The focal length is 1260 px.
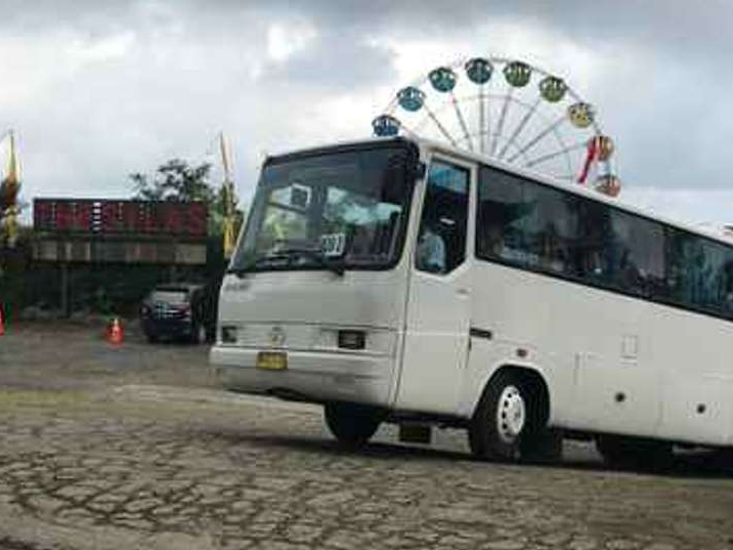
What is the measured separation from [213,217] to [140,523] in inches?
1612

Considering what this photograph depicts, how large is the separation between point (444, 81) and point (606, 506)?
102 ft

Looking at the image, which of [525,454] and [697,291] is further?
[697,291]

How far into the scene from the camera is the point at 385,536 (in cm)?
752

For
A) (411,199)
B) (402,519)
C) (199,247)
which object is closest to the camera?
(402,519)

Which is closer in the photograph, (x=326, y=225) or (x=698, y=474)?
(x=326, y=225)

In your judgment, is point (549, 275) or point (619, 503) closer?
point (619, 503)

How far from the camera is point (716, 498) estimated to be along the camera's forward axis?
9.76 m

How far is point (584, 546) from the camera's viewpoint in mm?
7437

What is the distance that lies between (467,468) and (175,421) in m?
5.31

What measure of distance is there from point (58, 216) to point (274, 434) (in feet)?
99.8

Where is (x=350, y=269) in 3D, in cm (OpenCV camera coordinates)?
(-14, -5, 1104)

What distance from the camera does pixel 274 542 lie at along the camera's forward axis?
24.0ft

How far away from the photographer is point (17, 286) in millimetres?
43467

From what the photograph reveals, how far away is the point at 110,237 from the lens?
42174mm

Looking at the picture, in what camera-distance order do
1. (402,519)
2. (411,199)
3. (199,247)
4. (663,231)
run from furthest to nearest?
(199,247), (663,231), (411,199), (402,519)

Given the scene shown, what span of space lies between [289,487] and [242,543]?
59.2 inches

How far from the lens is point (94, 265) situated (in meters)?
43.4

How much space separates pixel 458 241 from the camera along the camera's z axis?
37.4 feet

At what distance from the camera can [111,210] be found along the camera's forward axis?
4226cm

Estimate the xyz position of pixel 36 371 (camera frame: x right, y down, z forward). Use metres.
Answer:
(-7.73, 2.25, 29.28)

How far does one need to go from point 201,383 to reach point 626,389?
15.8 m

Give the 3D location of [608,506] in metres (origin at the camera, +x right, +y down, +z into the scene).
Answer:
(1.65, 1.57, 8.68)
